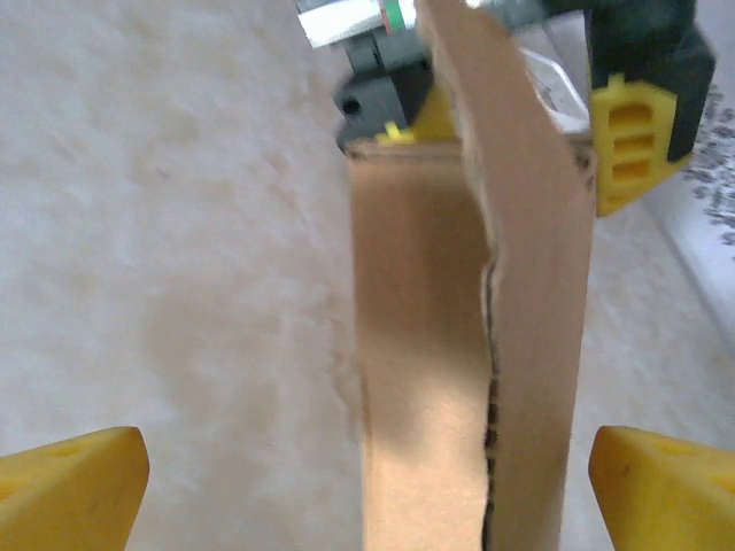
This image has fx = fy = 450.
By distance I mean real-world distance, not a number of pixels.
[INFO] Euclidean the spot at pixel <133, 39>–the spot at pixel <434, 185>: 26cm
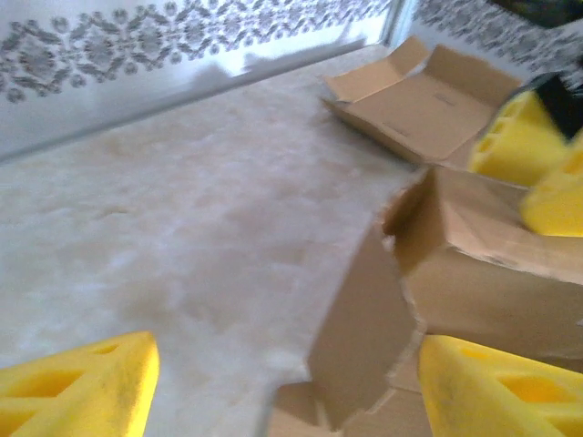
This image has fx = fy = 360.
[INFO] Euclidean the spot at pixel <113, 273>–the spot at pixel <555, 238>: 28cm
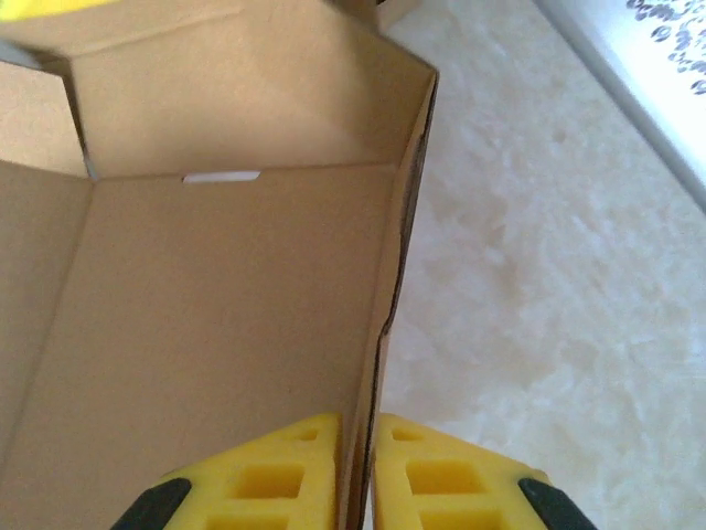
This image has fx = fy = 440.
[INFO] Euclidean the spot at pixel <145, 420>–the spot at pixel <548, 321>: 27cm
